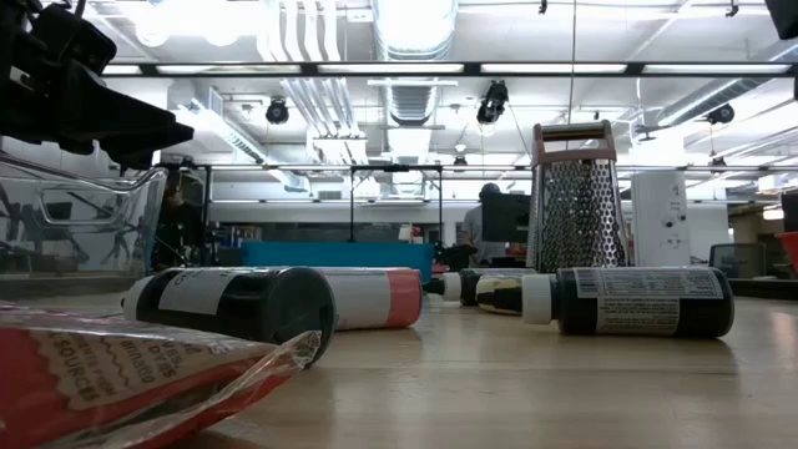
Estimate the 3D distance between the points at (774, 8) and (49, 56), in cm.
51.9
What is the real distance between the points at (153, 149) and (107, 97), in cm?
6.3
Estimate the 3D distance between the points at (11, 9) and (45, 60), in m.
0.071
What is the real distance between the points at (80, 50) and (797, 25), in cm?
52.3
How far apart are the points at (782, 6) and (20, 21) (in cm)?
57.8
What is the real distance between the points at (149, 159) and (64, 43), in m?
0.132
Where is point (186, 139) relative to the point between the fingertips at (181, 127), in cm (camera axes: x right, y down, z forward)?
-0.4, 0.6, 1.7
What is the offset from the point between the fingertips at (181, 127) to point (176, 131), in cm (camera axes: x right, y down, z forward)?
-1.3, 0.0, 1.7
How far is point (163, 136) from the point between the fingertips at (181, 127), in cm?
3.1
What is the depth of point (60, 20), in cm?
33.5
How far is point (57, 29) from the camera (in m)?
0.334
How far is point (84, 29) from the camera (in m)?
0.346
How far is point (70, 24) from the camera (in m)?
0.335
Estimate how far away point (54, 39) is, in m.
0.333
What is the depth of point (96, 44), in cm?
36.4
